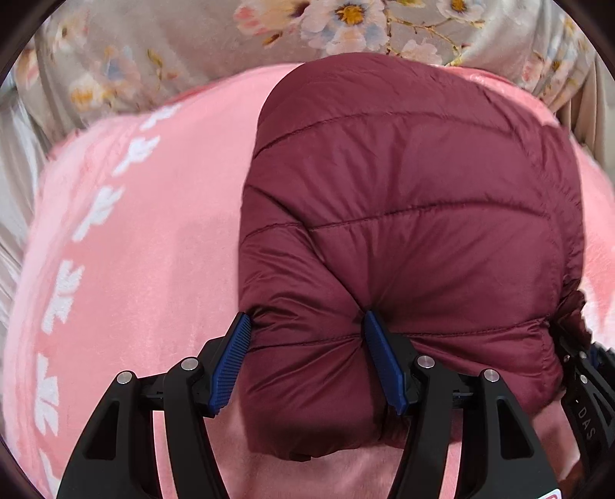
Please report the distance between the lens and the pink blanket at x=146, y=261.
1: 3 inches 2: 7 inches
Answer: 2
How far apart, point to point, are pixel x=185, y=308 and the maroon quilted puffer jacket at x=414, y=215?
1: 11 inches 2: 6 inches 3: 19 inches 4: 32 inches
Answer: 2
What's the range from the camera to pixel x=235, y=205?
1: 8 inches 2: 17 inches
Answer: 1
Depth of the maroon quilted puffer jacket at x=414, y=215 from the viewer?
1: 2 inches 2: 7 inches 3: 4 inches 4: 1 inch
Answer: 3
Depth check: is pixel x=395, y=197 in front of pixel x=241, y=137 from the camera's point of view?
1: No 2: Yes
Answer: 2
I'd like to know the distance between the pink blanket at x=146, y=261 and pixel x=466, y=235.
1: 5 inches 2: 10 inches
Answer: 2
